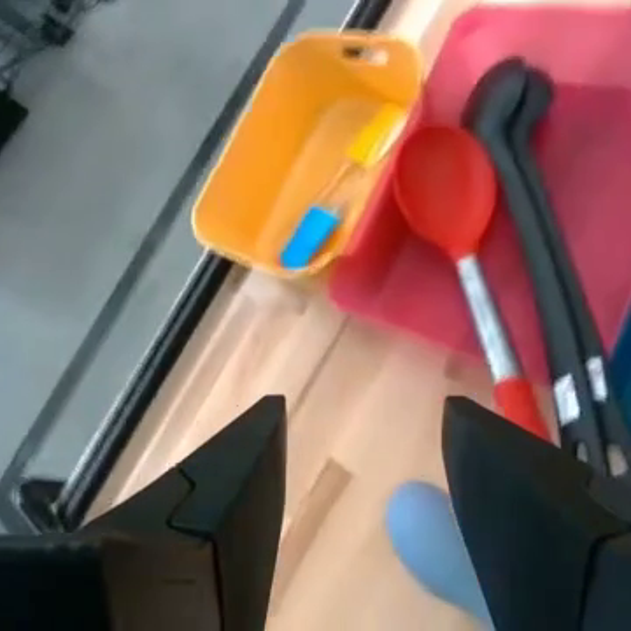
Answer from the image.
**Compute the depth of the black spoon @ x=523, y=195 in camera coordinates. Reply in plain English.**
The depth is 379 mm.

**Give me the depth of the red spoon @ x=453, y=184. Reply in plain English.**
The camera is 414 mm from the red spoon @ x=453, y=184.

**Should you shift left or right to be lined up with the black spoon @ x=523, y=195? Reply in plain English.**
Right, no doubt.

**In end-effector terms, how much left/right and up/down until the tool tip points at the red spoon @ x=453, y=184? Reply in plain English.**
The offset is 91 mm to the right and 8 mm up.

